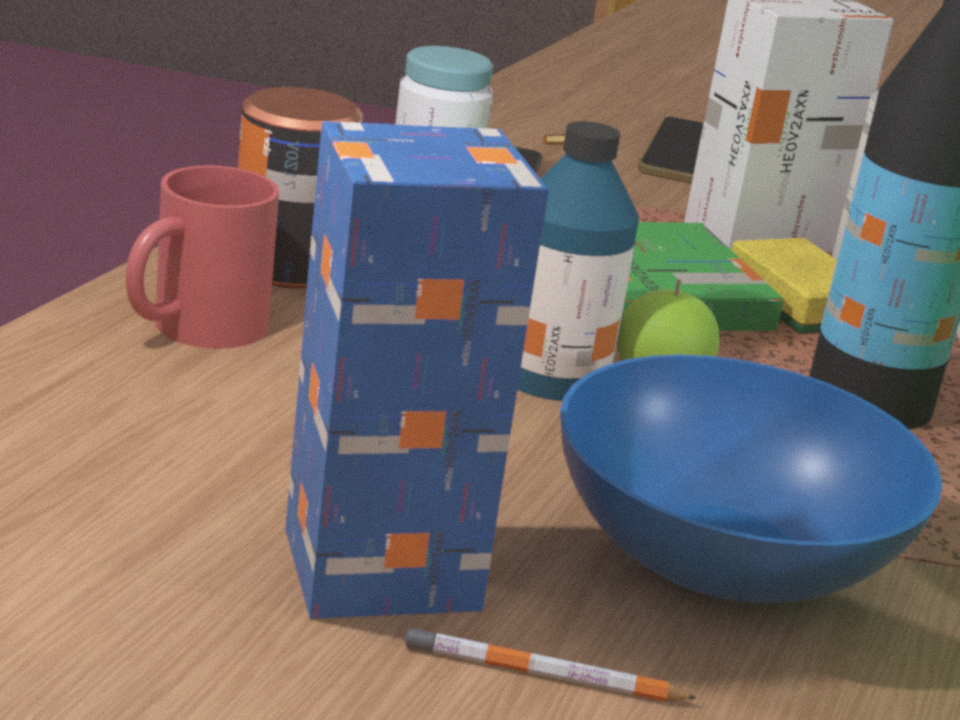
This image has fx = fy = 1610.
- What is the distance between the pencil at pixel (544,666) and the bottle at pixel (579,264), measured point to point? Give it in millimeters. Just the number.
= 273
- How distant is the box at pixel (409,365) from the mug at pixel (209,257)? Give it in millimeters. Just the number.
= 278
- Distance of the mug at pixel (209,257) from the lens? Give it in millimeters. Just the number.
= 897
